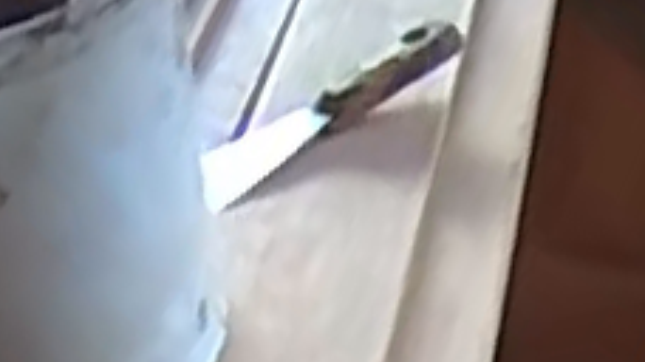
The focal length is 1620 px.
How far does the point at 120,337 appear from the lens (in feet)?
1.98

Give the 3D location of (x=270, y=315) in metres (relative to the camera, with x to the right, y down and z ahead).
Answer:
(-0.022, 0.056, 0.682)

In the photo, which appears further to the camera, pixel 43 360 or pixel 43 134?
pixel 43 360

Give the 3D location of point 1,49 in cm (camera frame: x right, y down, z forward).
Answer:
(-10.2, -4.2, 50.7)

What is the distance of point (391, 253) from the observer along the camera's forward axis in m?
0.71

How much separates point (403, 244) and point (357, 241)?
2.0 cm

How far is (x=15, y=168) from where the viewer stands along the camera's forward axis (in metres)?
0.54

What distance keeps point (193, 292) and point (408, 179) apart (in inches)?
6.03

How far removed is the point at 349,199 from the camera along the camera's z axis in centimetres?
74.0

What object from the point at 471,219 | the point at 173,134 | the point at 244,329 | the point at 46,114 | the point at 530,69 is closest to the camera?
the point at 46,114

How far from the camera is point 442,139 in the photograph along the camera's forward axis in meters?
0.78

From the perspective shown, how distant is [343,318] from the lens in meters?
0.68

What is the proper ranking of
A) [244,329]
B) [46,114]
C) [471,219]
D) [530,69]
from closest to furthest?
[46,114]
[244,329]
[471,219]
[530,69]

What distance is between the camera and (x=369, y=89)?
0.78m

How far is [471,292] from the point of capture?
702mm

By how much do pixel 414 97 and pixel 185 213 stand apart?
0.21 meters

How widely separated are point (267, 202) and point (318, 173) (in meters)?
0.03

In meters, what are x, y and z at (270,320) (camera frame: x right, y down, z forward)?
(-0.022, 0.058, 0.678)

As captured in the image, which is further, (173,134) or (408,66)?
(408,66)

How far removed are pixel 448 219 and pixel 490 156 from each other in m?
0.06

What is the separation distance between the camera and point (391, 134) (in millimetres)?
771

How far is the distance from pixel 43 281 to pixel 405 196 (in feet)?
0.71

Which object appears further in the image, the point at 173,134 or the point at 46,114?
the point at 173,134
